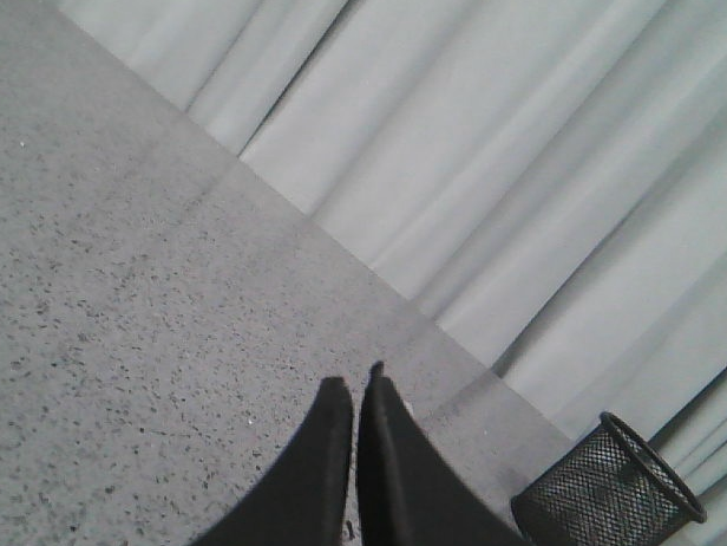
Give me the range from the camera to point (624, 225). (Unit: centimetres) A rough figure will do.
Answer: 70 cm.
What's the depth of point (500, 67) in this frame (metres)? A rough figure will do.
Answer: 0.64 m.
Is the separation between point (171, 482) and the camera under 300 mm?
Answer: Yep.
